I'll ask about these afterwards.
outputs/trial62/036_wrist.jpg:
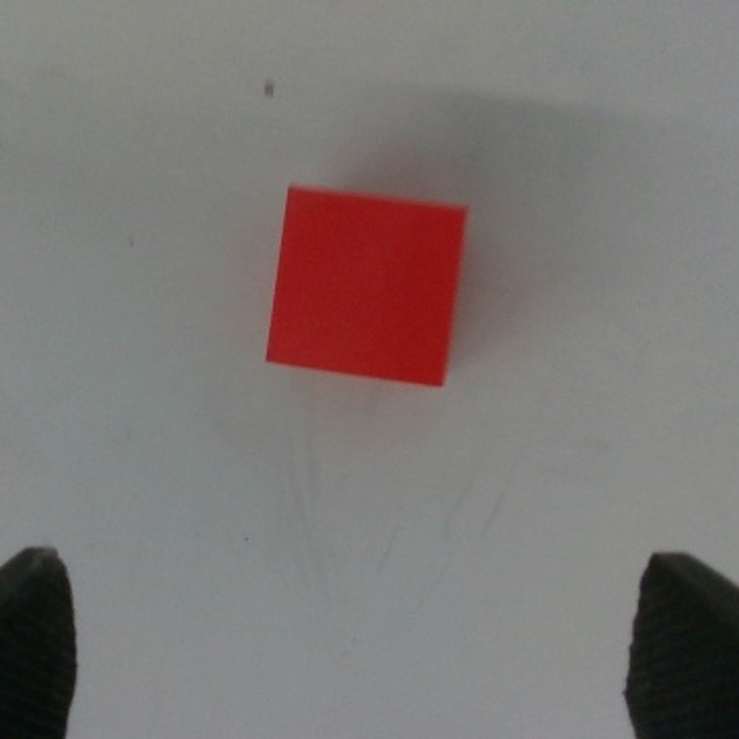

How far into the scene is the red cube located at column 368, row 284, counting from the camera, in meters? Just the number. 0.249
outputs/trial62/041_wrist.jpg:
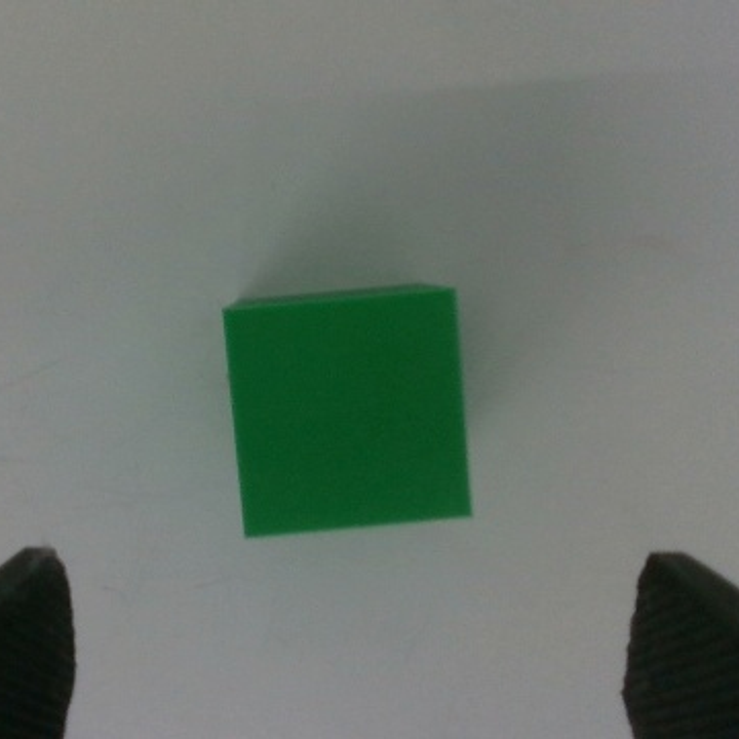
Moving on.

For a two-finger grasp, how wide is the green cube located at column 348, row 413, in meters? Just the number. 0.049
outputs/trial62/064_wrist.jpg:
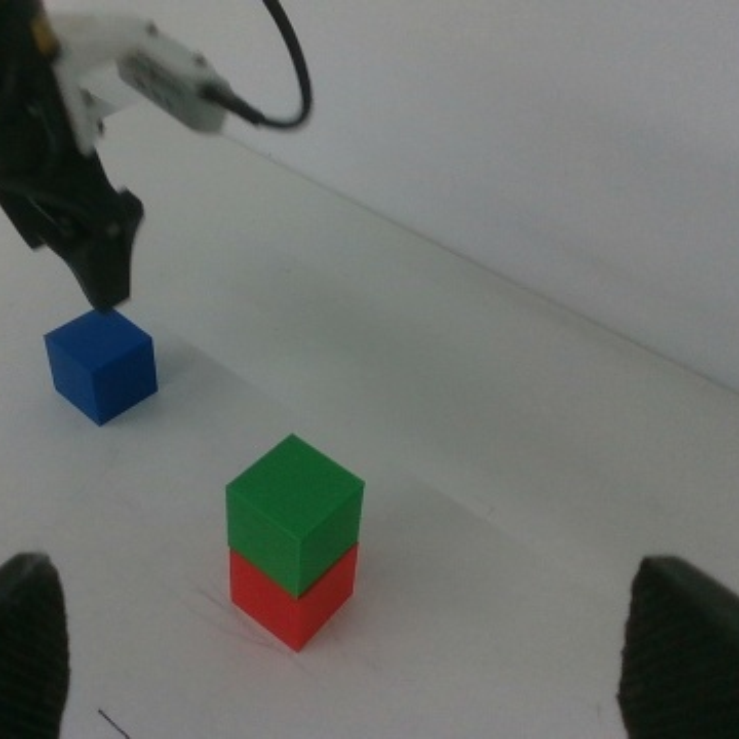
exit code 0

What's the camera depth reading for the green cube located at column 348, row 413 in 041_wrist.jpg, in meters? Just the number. 0.196
